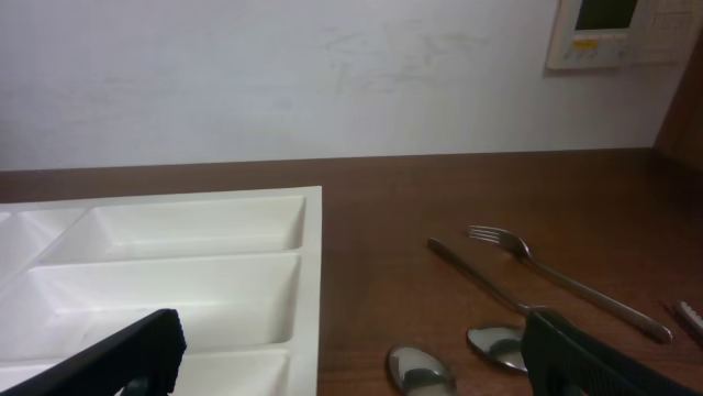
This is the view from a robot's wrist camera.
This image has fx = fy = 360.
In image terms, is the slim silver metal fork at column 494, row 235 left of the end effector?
No.
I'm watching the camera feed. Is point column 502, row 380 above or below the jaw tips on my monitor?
Below.
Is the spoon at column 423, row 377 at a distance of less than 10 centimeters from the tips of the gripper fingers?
No.
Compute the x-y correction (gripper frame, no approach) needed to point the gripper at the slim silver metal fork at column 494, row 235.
Right by 16.7 centimeters and down by 14.0 centimeters.
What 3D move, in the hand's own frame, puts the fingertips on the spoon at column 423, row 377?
Right by 5.5 centimeters, down by 16.0 centimeters and forward by 11.2 centimeters.
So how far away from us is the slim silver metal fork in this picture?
41.0 centimeters.
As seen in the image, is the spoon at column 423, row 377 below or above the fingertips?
Below.
